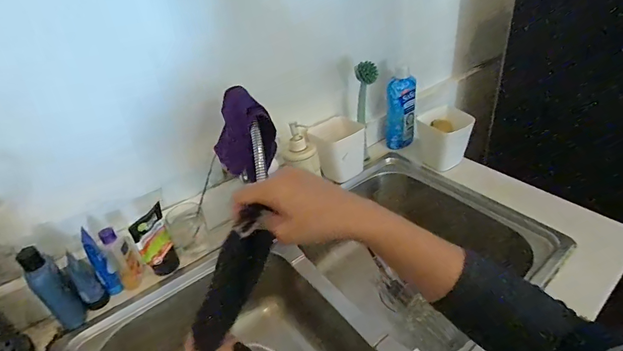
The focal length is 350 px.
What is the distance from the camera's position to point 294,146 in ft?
2.542

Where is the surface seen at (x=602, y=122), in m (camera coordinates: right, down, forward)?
(0.530, -0.097, 0.595)

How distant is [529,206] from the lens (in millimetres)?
840

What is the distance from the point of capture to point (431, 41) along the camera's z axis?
3.488 ft

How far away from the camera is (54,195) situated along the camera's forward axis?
2.095 feet

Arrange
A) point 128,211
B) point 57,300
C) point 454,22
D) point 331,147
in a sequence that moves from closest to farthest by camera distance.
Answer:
1. point 57,300
2. point 128,211
3. point 331,147
4. point 454,22

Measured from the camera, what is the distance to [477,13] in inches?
47.22

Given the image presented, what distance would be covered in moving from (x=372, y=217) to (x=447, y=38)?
93.8 cm

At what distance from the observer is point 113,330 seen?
629 mm

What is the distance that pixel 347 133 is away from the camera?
86.6cm

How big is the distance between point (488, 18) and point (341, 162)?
2.613ft

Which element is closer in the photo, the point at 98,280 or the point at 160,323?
the point at 98,280

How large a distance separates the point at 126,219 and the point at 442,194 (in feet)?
2.209

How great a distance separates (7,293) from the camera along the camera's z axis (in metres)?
0.627

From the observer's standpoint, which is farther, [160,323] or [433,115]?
[433,115]

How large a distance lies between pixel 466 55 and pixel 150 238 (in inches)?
46.42

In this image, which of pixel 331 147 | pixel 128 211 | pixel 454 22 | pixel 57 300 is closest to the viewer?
pixel 57 300

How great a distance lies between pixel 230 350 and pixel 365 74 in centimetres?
59.9

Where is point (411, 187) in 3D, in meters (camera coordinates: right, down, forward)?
(0.265, 0.030, 0.898)

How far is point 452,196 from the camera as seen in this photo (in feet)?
2.621

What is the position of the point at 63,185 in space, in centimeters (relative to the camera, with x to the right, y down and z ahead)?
(-42.7, 1.6, 65.0)

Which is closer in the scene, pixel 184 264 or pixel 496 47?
pixel 184 264

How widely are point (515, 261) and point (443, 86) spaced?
62.8 cm
